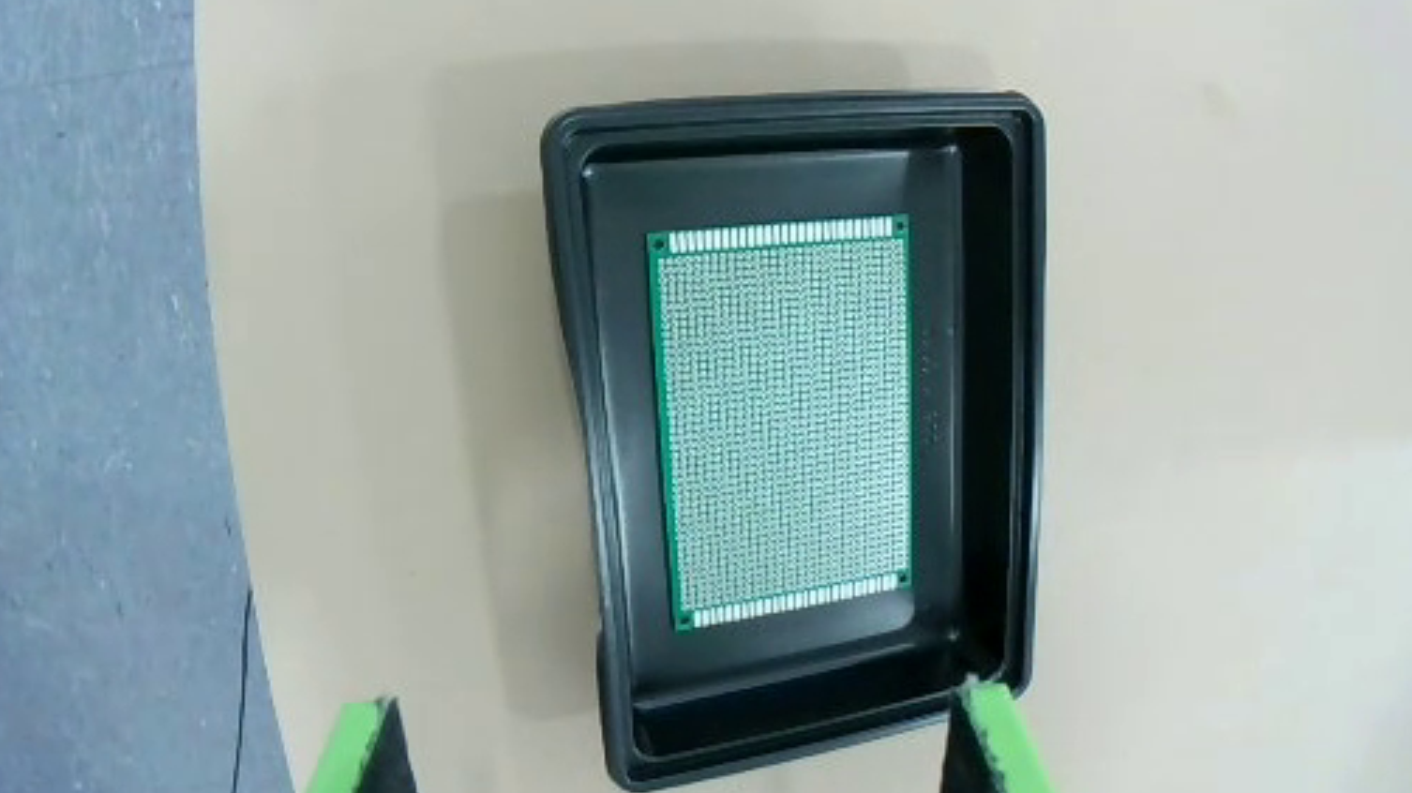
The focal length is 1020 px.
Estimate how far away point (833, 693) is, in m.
0.308
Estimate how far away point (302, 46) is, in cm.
24.0
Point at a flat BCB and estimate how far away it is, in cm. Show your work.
Pixel: (788, 423)
Endpoints: (777, 222), (800, 609)
Span in the image = √((800 - 777)² + (609 - 222)²) = 388 px
True span ≈ 12.0 cm
Distance from the camera = focal length × true span / span in the image = 1020 × 12.0 / 388 = 31.5 cm
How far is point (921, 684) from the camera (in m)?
0.309
